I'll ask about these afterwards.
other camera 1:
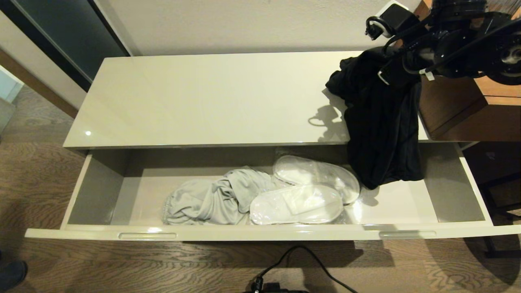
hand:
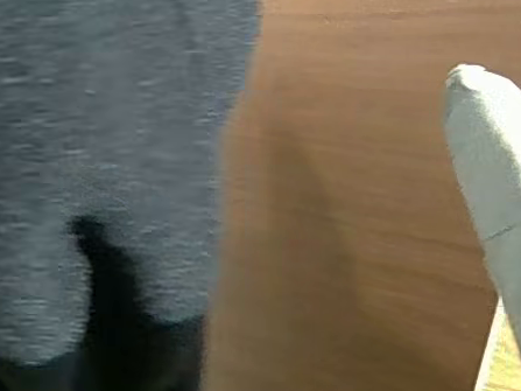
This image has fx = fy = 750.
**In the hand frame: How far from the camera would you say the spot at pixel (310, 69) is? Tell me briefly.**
Close to 27.2 cm.

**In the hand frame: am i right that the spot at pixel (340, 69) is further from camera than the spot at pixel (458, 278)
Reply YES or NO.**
YES

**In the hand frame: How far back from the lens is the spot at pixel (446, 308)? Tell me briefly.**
The depth is 21.4 cm.

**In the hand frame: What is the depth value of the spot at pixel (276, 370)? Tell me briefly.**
Close to 23.8 cm.

